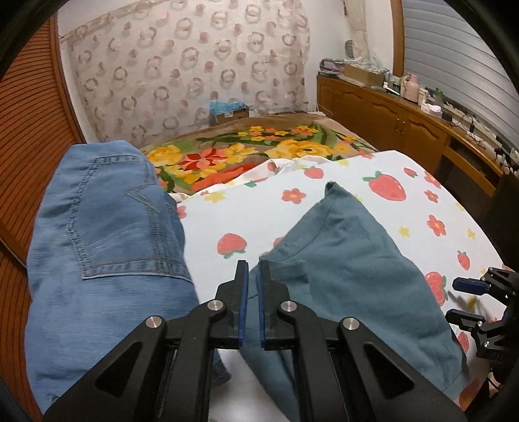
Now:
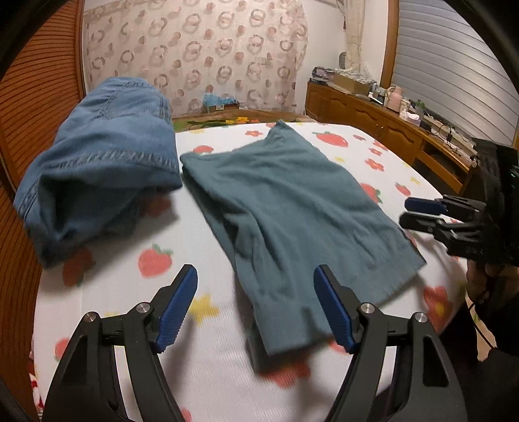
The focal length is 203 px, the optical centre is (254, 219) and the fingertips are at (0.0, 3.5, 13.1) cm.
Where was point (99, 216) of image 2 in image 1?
out of view
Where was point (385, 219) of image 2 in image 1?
[451, 346]
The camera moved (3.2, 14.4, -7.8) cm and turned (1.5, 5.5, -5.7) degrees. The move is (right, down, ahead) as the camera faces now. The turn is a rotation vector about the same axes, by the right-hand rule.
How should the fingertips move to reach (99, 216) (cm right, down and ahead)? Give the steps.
Match in image 1: out of view, so can't triangulate
Depth ≈ 13.1 cm
Right of the camera ≈ -12.8 cm
Down from the camera ≈ -0.3 cm
Offset = (right, down, depth) − fingertips = (-12.8, -0.3, 13.1) − (0.0, 3.5, 13.1) = (-12.8, -3.8, 0.0) cm
Would closing now pinch that exact spot? no
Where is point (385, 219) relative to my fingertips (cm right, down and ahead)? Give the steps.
Match in image 1: (451, 346)
Lens distortion: too large to triangulate
Depth ≈ 18.8 cm
Right of the camera ≈ 14.2 cm
Down from the camera ≈ 0.0 cm
Offset = (right, down, depth) − fingertips = (14.2, 0.0, 18.8) − (0.0, 3.5, 13.1) = (14.2, -3.5, 5.7) cm
Would closing now pinch that exact spot? no
